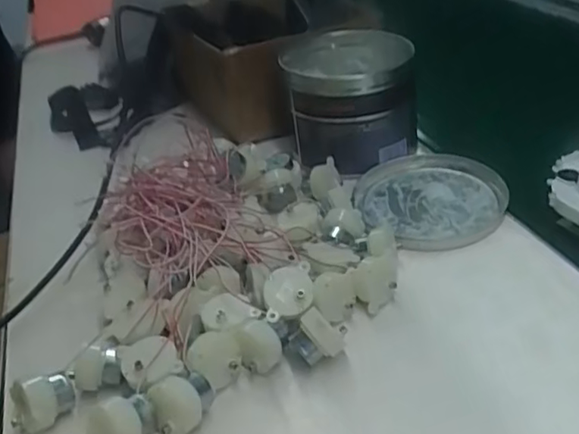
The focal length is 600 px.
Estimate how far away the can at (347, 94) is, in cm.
60.3
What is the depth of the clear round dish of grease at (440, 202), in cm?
53.0
